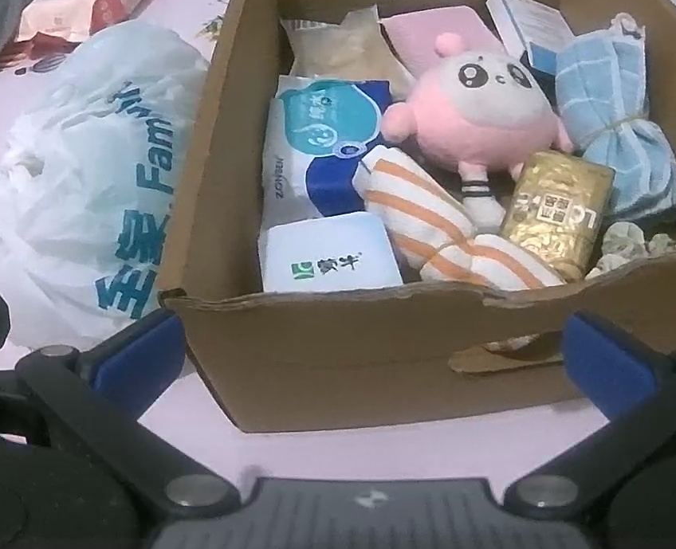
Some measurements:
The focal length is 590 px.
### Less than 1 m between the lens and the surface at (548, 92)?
yes

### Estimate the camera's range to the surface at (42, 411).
0.078 m

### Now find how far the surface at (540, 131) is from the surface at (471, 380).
0.187 m

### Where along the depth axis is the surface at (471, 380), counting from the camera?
0.273 m

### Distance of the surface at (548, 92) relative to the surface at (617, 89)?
0.074 m

